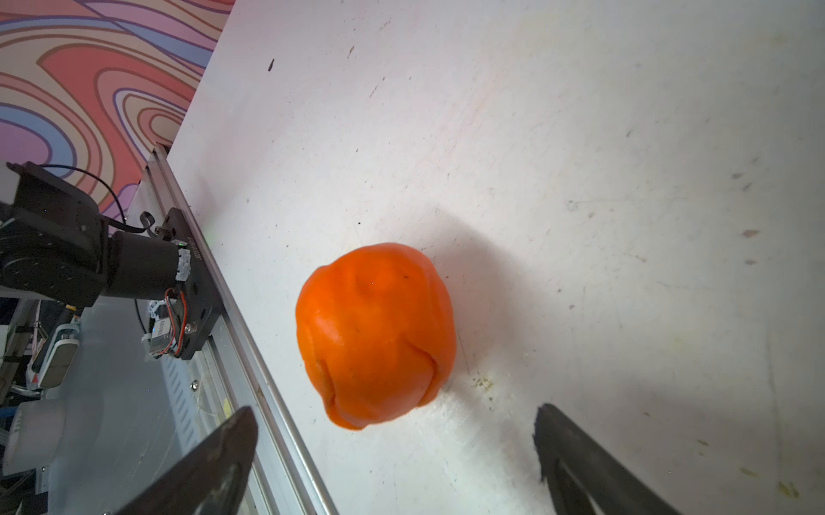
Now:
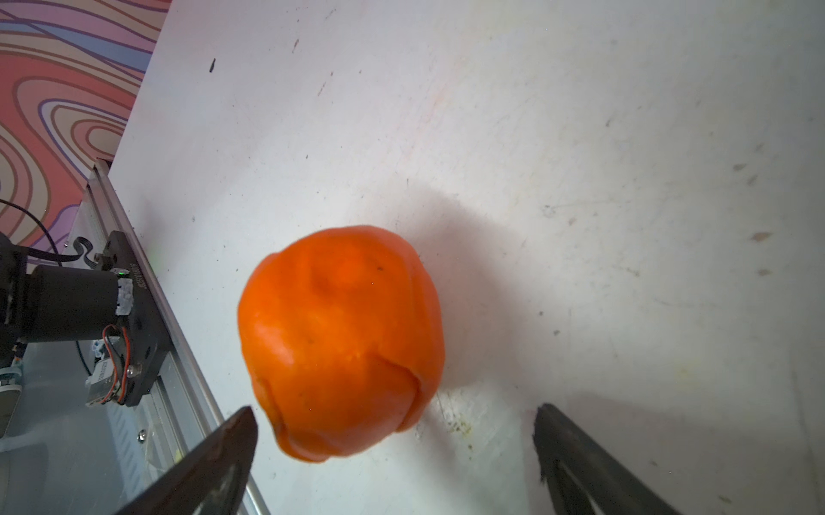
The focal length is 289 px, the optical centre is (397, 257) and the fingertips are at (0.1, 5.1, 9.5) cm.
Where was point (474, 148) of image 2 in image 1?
[510, 149]
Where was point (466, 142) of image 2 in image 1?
[503, 144]
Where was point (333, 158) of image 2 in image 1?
[381, 152]
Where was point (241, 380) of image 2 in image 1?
[288, 341]
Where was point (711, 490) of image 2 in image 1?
[692, 435]
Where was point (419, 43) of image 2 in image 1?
[465, 56]
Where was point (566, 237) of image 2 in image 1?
[586, 228]
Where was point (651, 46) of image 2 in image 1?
[671, 70]
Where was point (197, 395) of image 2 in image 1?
[246, 352]
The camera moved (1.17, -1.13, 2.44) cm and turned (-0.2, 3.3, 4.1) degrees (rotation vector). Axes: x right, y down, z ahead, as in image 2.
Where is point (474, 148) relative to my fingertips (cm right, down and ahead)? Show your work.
Match in image 1: (510, 149)
Lens distortion: small
Without the rotation = (510, 149) rotated by (0.2, -3.3, -4.1) degrees = (484, 143)
Disparity in x = 484 - 474 = 10 px
Pixels from centre = 484 - 397 = 87 px
Depth = (focal length · move right - pixels from centre · move ahead) / disparity = (289 · 1.17 - 87 · 2.44) / 10 = (338.13 - 212.28) / 10 = 125.85 / 10 = 12.6 cm
Right of the camera ≈ 3.4 cm
Down from the camera ≈ -4.4 cm
Offset = (right, down, depth) - fingertips = (3.4, -4.4, 12.6) - (0.1, 5.1, 9.5) = (3.3, -9.5, 3.1) cm
Would the fingertips close on that exact spot? no
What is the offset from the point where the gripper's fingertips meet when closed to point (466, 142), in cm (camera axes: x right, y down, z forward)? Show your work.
Match in image 1: (503, 144)
Lens distortion: small
Without the rotation = (503, 144) rotated by (0.2, -3.3, -4.1) degrees = (476, 138)
Disparity in x = 476 - 466 = 10 px
Pixels from centre = 476 - 397 = 79 px
Depth = (focal length · move right - pixels from centre · move ahead) / disparity = (289 · 1.17 - 79 · 2.44) / 10 = (338.13 - 192.76) / 10 = 145.37 / 10 = 14.5 cm
Right of the camera ≈ 3.4 cm
Down from the camera ≈ -5.4 cm
Offset = (right, down, depth) - fingertips = (3.4, -5.4, 14.5) - (0.1, 5.1, 9.5) = (3.3, -10.5, 5.0) cm
Would the fingertips close on that exact spot? no
